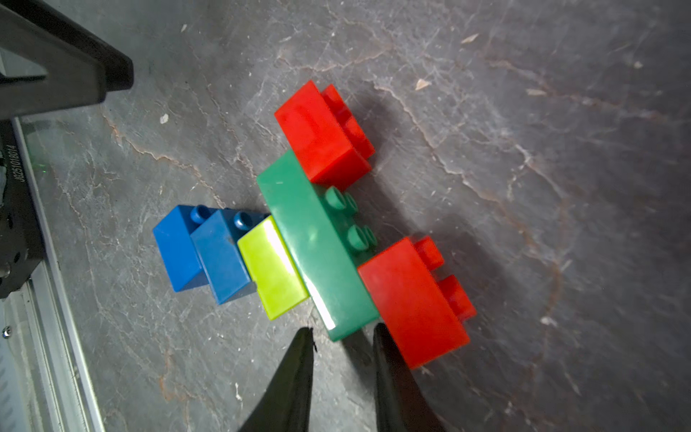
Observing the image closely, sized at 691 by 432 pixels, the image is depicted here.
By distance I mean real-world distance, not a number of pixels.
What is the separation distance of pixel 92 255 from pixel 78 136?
0.10 meters

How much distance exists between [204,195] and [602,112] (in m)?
0.19

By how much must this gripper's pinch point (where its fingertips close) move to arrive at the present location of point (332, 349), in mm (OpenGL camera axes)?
(-4, -10, -17)

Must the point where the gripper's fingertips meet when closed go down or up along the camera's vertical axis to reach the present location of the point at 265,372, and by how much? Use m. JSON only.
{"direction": "down", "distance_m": 0.027}

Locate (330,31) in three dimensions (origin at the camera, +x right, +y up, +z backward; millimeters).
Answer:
(-5, 86, -126)

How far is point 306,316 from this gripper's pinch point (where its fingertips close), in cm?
2.9

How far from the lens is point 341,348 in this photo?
111 mm

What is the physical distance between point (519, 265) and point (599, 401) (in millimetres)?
45

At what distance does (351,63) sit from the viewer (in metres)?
0.12

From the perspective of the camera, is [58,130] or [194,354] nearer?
[194,354]

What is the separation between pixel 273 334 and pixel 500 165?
12.6 cm

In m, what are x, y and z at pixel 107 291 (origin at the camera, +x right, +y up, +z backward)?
(-0.167, -0.054, -0.174)

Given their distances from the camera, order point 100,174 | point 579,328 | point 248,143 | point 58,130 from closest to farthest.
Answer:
point 579,328
point 248,143
point 100,174
point 58,130

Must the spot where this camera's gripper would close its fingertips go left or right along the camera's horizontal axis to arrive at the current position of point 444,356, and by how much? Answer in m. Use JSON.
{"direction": "right", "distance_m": 0.041}

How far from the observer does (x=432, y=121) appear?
0.10 m

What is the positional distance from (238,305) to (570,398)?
0.471ft

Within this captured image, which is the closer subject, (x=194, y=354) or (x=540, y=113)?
(x=540, y=113)

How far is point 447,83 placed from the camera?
0.10 metres

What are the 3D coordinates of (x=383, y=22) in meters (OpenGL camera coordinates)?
(0.021, 0.083, -0.116)

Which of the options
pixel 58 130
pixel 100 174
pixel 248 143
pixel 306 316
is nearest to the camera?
pixel 306 316

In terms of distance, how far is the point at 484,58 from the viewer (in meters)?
0.10

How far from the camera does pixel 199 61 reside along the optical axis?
0.519ft

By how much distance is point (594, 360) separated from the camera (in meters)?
0.08

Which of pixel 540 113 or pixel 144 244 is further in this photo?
pixel 144 244

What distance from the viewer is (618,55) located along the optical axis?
0.08 meters

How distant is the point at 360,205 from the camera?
4.45 inches

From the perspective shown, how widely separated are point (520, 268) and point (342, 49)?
12.1 cm
